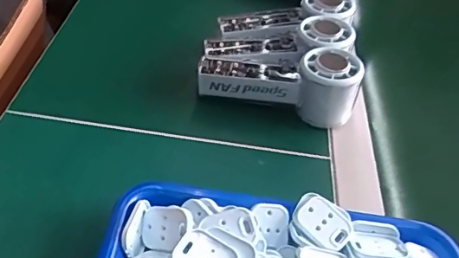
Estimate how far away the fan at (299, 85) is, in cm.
47.8
